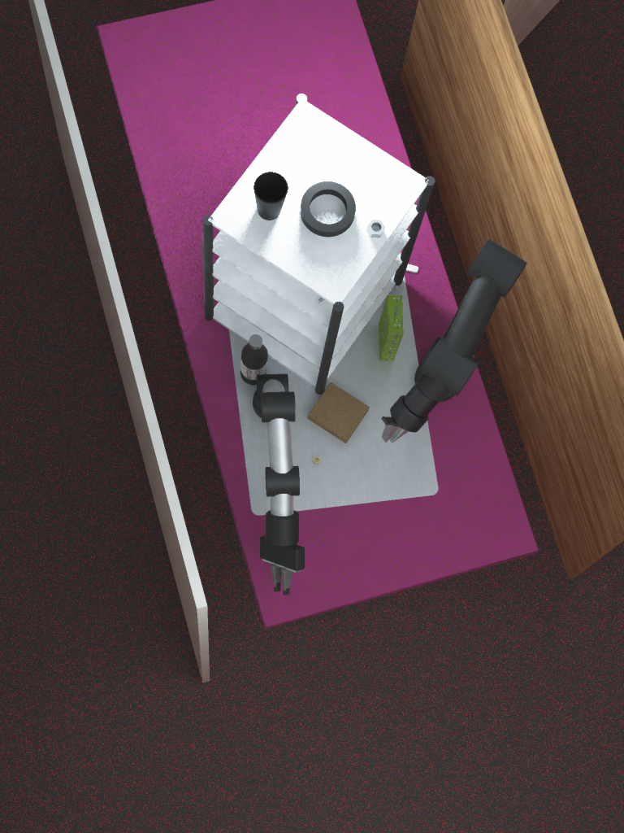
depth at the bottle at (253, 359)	334 centimetres
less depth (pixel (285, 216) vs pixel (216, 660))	Pixel (285, 216)
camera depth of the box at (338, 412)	346 centimetres
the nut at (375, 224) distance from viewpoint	301 centimetres
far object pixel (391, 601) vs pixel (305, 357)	Pixel (391, 601)
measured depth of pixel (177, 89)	370 centimetres
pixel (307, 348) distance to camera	337 centimetres
